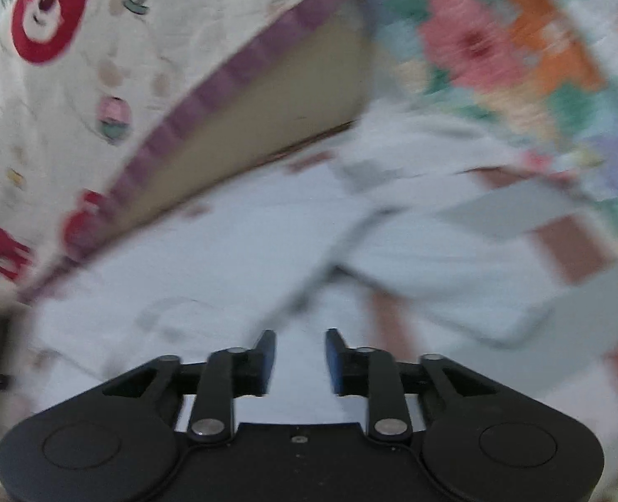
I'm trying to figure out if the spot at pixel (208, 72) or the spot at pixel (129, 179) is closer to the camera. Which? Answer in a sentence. Of the spot at pixel (129, 179) and the spot at pixel (208, 72), the one nearer the lens is the spot at pixel (208, 72).
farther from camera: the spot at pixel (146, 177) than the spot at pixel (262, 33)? yep
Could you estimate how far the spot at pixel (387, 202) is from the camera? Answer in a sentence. The camera sees the spot at pixel (387, 202) at a depth of 0.327m.
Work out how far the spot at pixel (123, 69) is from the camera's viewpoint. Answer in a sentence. The distance from the camera to the spot at pixel (123, 69) is 0.336m.
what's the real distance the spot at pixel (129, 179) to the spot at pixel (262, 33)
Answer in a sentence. The spot at pixel (129, 179) and the spot at pixel (262, 33) are 0.329m apart.
